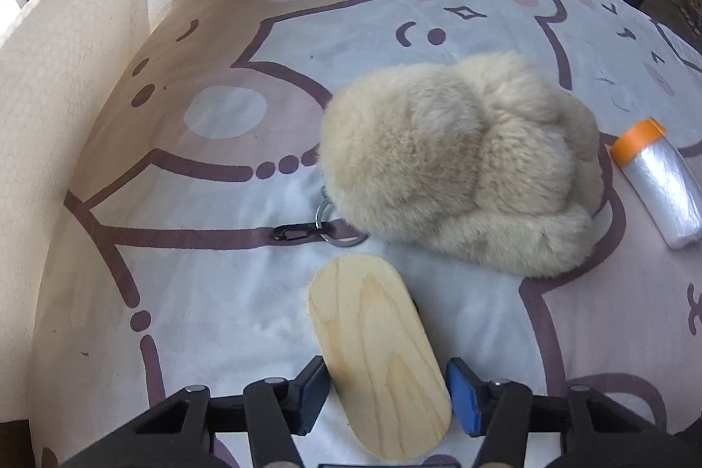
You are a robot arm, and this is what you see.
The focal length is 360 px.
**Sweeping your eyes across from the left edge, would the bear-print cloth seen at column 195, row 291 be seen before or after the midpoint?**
before

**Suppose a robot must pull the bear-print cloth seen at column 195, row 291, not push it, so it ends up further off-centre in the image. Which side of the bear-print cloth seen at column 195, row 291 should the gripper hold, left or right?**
left

